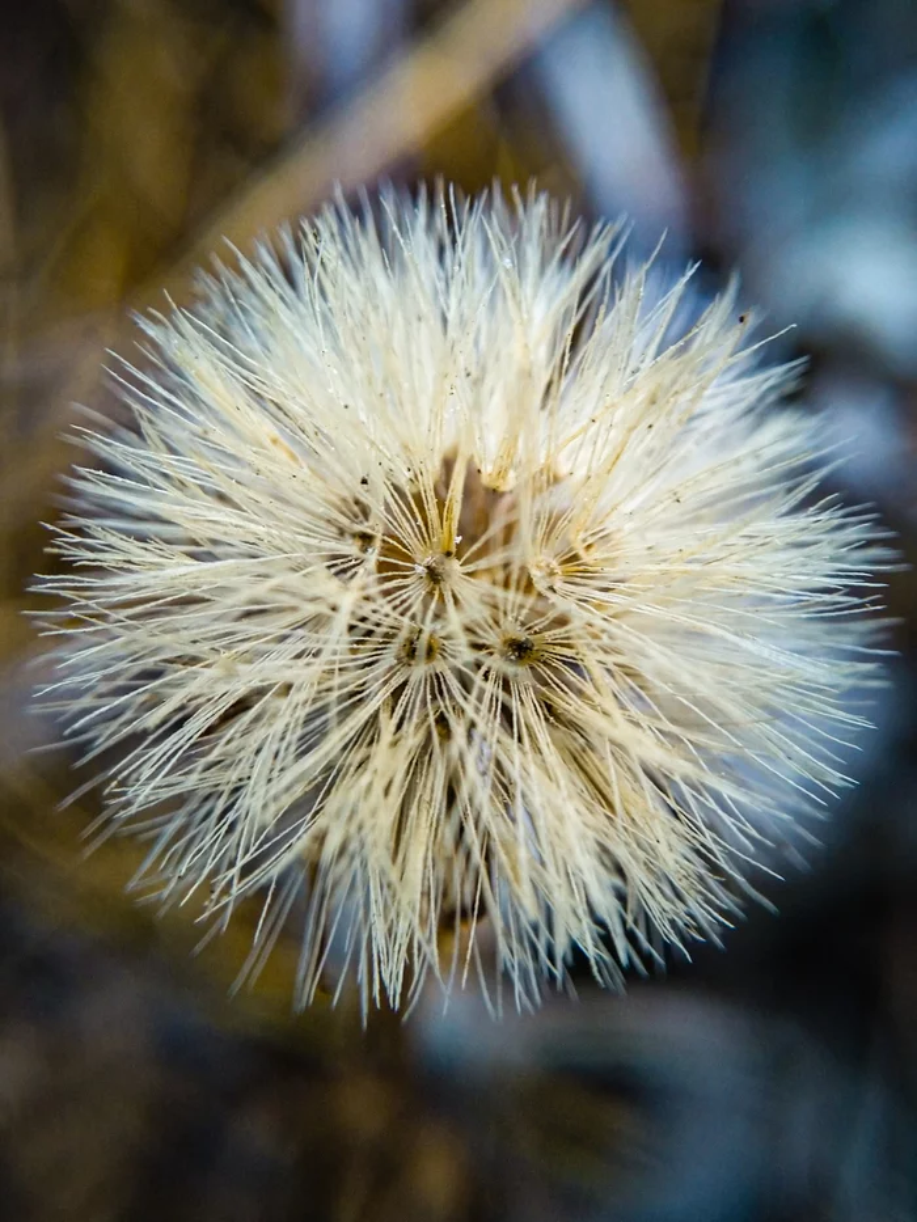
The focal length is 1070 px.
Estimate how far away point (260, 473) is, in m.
0.032
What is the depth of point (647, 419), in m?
0.031
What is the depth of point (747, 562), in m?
0.032
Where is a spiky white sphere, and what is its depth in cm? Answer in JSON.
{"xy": [457, 601], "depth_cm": 3.0}
